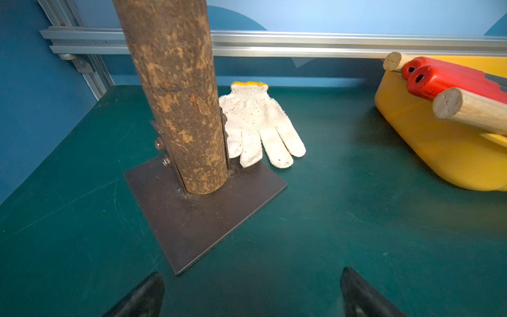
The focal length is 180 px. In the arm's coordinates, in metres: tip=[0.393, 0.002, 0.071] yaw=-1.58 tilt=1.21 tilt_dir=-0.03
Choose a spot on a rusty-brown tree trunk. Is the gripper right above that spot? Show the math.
Rusty-brown tree trunk: pixel (175, 96)
Going straight down, the gripper lands at: (247, 296)
Error right in the image ≈ -0.049 m
Error up in the image ≈ 0.083 m
Image right, in the arm's axes = (cos(yaw), sin(yaw)) = (cos(-1.58), sin(-1.58)) = (-0.009, -1.000)
Image up, in the arm's axes = (-sin(yaw), cos(yaw)) = (1.000, -0.009)
Move = error right × image right + error up × image up = -0.049 × (-0.009, -1.000) + 0.083 × (1.000, -0.009) = (0.083, 0.048) m
Goal = tip + move = (0.393, 0.002) + (0.083, 0.048) = (0.476, 0.050) m
Distance to move = √(0.083² + 0.048²) = 0.096 m
Lined up (within 0.02 m)? 0.096 ≥ 0.02, so no
